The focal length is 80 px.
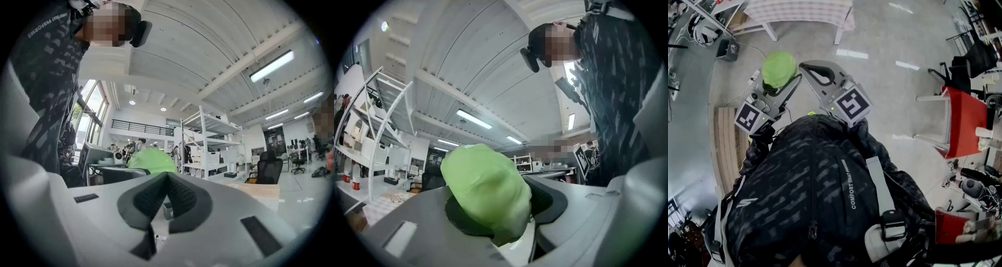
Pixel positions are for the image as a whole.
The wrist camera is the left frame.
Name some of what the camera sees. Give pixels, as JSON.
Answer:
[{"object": "wooden tabletop", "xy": [260, 190]}]

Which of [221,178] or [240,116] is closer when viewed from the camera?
[221,178]

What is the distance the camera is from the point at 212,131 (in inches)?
86.59

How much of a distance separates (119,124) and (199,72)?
7.084m

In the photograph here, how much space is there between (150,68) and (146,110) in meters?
6.143

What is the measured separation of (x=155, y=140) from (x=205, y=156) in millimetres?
6758

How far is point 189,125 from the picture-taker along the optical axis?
1.767m

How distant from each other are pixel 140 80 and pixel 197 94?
1.585m

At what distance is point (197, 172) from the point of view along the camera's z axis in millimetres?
1228

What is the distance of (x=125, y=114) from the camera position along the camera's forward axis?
6.668 meters

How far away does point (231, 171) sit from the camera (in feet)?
6.708

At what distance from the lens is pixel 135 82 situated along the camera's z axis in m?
1.494

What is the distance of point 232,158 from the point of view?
1.249m

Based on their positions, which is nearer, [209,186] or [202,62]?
[209,186]

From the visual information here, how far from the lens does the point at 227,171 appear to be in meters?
2.150

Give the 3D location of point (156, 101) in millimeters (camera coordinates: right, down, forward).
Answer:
(-908, -2441, 5996)

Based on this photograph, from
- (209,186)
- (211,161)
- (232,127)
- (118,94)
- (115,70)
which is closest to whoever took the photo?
(209,186)

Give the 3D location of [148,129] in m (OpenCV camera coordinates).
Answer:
(-1.825, -0.333, 7.337)
